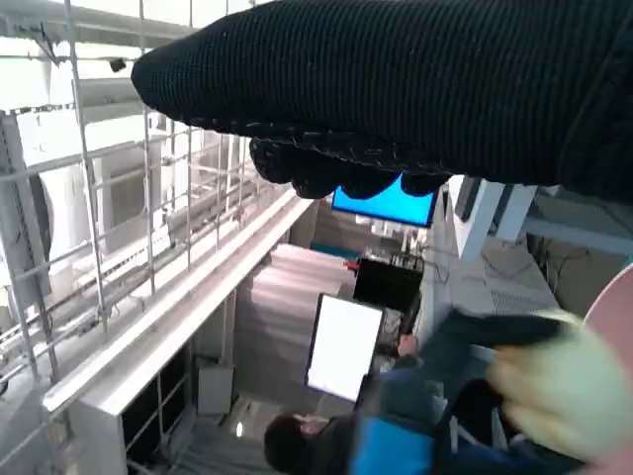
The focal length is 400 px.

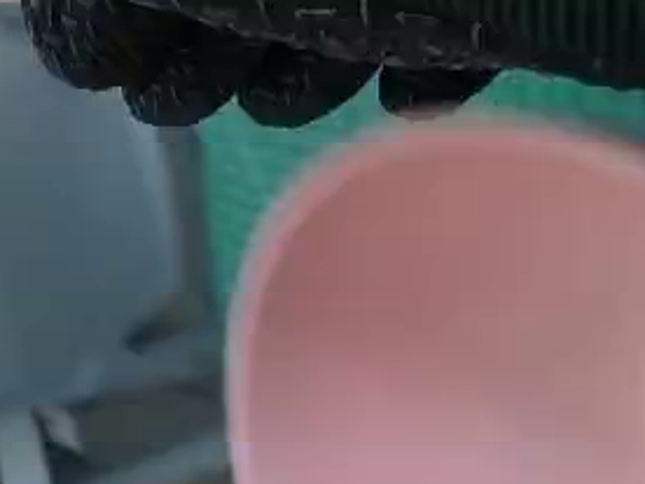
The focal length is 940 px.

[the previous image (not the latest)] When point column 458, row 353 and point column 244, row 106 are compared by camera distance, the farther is point column 458, row 353.
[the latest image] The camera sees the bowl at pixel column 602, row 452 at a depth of 7in.
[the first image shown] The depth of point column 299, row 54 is 3in.
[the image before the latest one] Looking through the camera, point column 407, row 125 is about 3in away.
